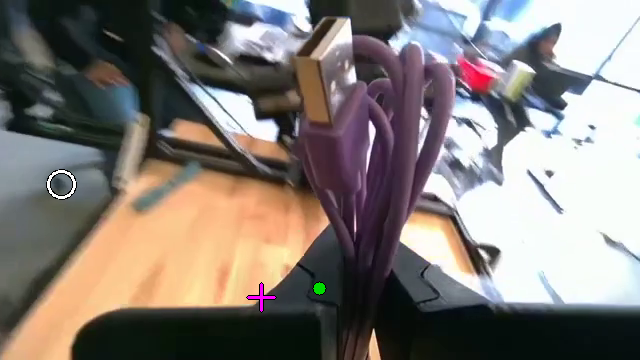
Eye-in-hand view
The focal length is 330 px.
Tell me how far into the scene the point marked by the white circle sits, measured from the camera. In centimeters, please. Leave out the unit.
159.9
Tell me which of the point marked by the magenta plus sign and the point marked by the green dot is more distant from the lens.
point marked by the magenta plus sign
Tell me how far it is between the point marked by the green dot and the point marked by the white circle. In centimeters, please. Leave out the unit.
202.6
